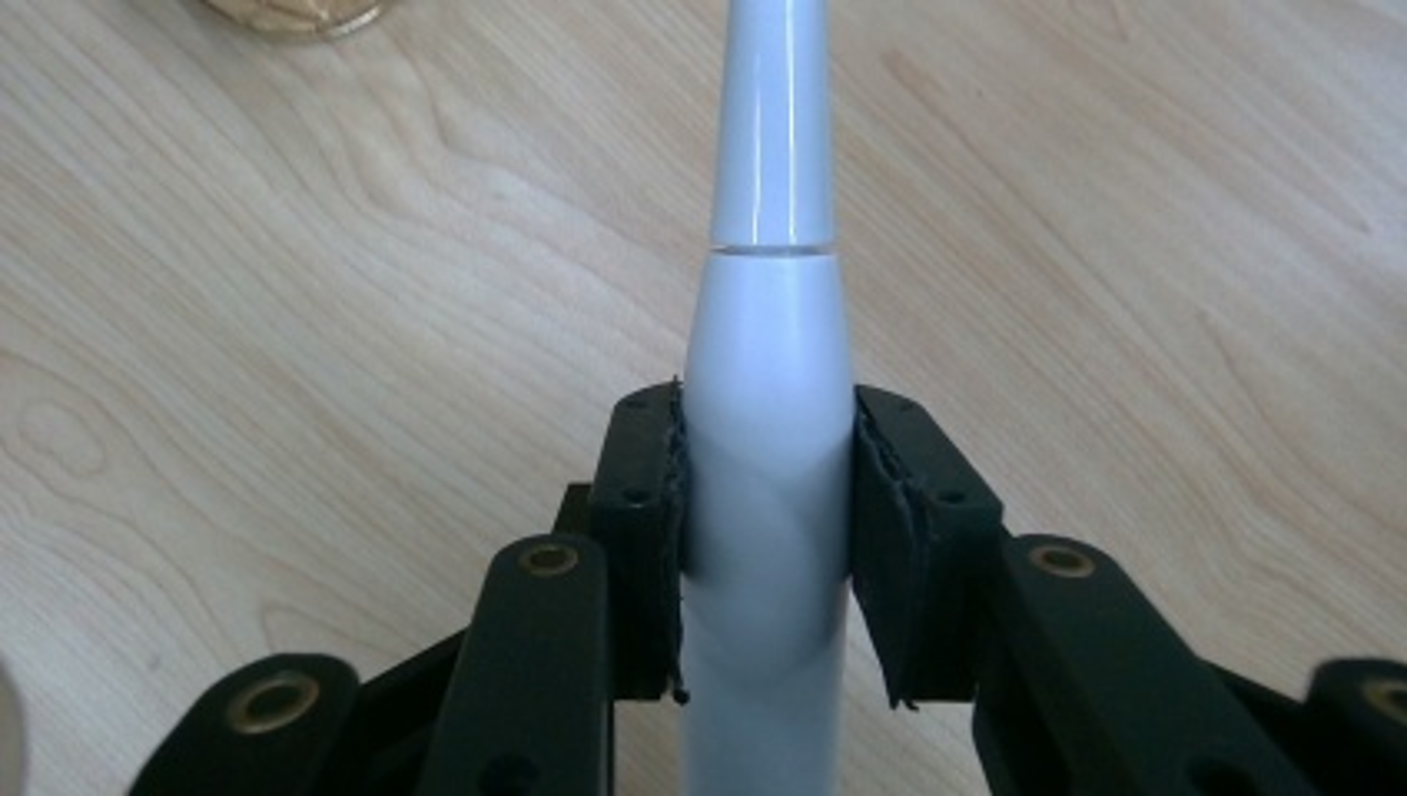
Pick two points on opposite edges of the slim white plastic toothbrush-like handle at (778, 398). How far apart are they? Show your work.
Real span ≈ 2.1 cm
Endpoints: (685, 398), (851, 398)
Span in pixels = 851 - 685 = 166 px
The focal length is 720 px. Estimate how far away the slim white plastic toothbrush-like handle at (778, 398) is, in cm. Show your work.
Distance from the camera = focal length · real span / span in pixels = 720 · 2.1 / 166 = 9.1 cm
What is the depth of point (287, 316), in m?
0.185
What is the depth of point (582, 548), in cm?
7.2
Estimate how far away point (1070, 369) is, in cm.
20.0
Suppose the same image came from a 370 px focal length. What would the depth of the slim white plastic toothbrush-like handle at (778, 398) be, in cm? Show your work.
Distance from the camera = focal length · real span / span in pixels = 370 · 2.1 / 166 = 4.7 cm
